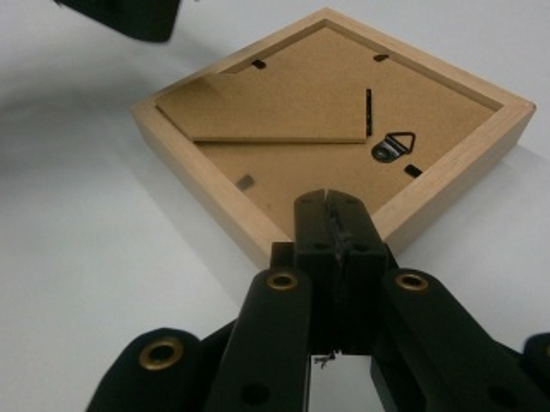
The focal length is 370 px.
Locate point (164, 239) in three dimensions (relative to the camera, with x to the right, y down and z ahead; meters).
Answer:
(-0.046, 0.014, 0.158)

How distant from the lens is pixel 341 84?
164 millimetres

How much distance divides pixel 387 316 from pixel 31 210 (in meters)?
0.17

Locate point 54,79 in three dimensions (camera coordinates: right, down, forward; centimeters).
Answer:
(-14.0, -8.0, 24.1)

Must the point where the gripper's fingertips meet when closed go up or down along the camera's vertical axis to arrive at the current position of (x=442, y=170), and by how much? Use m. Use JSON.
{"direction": "up", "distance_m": 0.019}

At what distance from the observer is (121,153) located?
0.19 meters

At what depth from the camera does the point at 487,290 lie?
0.13 metres

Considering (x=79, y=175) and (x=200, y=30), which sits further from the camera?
(x=200, y=30)

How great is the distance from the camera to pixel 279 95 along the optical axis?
0.537ft

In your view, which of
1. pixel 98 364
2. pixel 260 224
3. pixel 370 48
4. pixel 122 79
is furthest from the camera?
pixel 122 79

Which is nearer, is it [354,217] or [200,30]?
[354,217]

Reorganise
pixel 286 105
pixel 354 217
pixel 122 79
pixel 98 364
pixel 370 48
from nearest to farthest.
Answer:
pixel 354 217 → pixel 98 364 → pixel 286 105 → pixel 370 48 → pixel 122 79

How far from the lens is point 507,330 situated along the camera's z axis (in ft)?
0.40

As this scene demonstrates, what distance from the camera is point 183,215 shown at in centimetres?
16.5

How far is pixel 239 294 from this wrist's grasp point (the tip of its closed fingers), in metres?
0.05

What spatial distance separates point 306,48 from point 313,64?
0.01 metres

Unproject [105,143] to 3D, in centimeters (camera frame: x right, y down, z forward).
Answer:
(-8.9, -3.3, 19.8)

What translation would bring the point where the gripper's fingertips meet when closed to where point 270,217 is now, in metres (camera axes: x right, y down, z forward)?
(-0.014, -0.003, 0.007)

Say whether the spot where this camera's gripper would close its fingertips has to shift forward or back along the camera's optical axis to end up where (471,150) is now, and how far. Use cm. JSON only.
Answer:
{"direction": "forward", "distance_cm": 1.9}

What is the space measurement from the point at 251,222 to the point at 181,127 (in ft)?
0.22

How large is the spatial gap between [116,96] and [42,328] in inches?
5.43

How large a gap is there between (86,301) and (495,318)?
14.9 cm

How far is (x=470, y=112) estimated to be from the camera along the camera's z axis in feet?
0.49

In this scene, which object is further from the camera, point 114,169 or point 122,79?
point 122,79

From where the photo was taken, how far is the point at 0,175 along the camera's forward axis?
191 mm

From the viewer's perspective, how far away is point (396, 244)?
11.7 cm

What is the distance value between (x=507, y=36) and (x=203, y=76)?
0.19m
